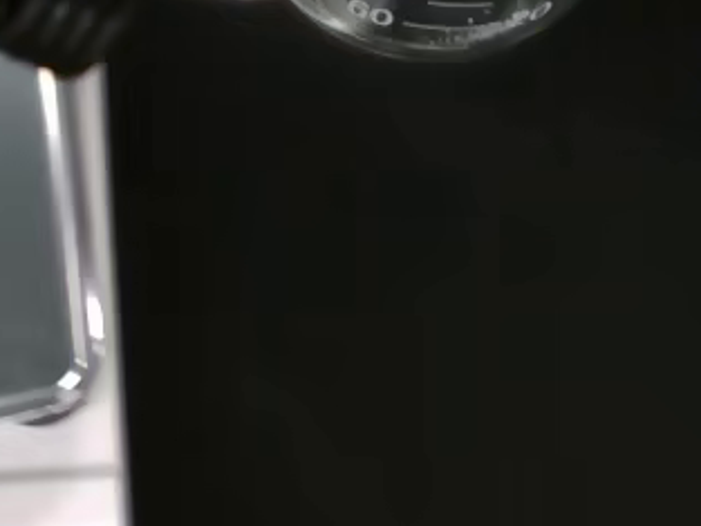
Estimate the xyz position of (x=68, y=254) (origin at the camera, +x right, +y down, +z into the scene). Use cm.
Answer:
(-6.4, -0.2, 30.8)

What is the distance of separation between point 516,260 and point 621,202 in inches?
1.27

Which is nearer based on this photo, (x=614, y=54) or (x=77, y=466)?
(x=77, y=466)

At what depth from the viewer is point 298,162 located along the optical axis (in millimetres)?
352

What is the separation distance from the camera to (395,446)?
0.33 metres

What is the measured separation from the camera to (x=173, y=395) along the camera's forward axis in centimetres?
32.8

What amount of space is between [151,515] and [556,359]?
4.17 inches

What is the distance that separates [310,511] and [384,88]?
114mm

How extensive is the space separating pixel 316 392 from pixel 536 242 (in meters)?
0.07

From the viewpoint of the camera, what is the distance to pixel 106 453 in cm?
30.7

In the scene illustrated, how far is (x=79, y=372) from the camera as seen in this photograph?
11.65 inches

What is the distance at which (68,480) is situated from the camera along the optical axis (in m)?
0.30

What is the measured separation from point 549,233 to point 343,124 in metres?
0.06

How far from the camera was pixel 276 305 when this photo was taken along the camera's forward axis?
0.34m

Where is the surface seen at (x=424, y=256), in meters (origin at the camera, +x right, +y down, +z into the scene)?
(0.018, -0.002, 0.347)

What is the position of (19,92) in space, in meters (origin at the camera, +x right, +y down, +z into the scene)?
(-0.080, -0.041, 0.325)

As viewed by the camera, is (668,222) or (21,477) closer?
(21,477)

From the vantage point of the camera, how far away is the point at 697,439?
339mm

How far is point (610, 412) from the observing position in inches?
13.33

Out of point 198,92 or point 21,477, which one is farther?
point 198,92

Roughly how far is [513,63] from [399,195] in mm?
49
